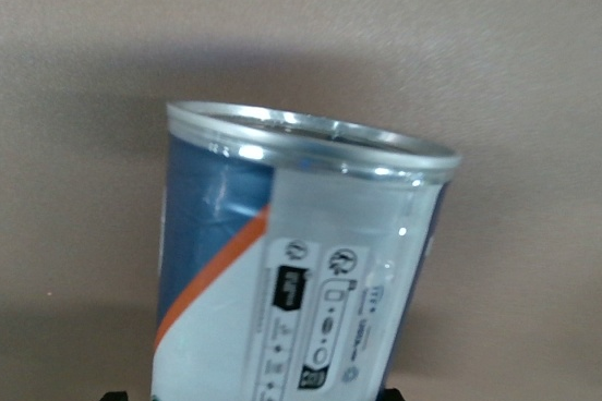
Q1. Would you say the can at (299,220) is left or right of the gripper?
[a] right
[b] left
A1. a

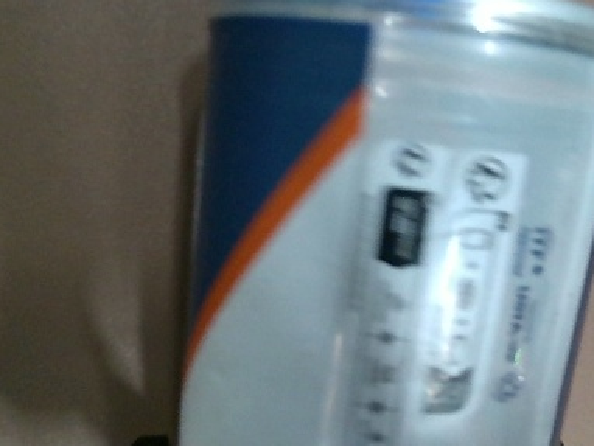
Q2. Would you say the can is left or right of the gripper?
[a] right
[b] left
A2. a

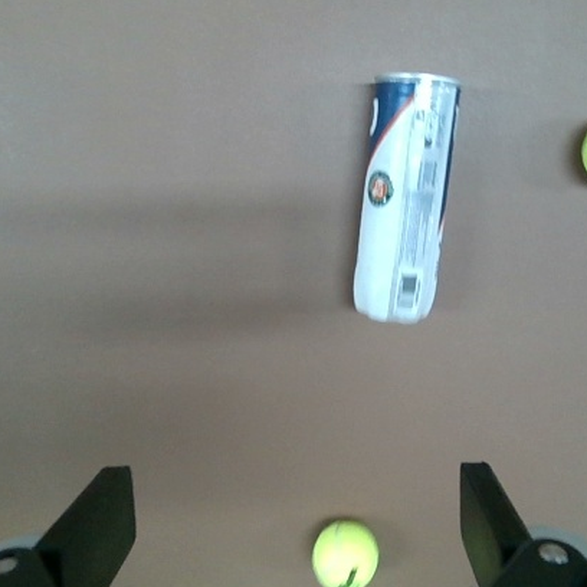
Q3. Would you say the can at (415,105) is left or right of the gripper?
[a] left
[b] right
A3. b

